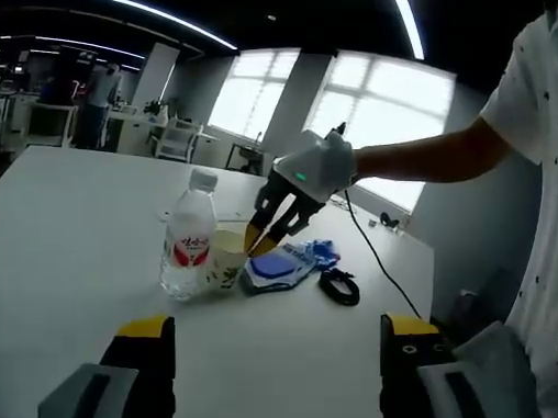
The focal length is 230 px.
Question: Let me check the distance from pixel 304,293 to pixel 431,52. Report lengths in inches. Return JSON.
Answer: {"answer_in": 122.6}

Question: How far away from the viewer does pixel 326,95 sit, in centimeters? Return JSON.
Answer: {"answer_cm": 291.1}

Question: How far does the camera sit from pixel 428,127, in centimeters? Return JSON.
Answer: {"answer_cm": 206.1}

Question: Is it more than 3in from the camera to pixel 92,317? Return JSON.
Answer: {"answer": true}

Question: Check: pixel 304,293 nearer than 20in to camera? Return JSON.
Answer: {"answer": true}

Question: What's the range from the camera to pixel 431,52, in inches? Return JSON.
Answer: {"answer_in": 73.2}

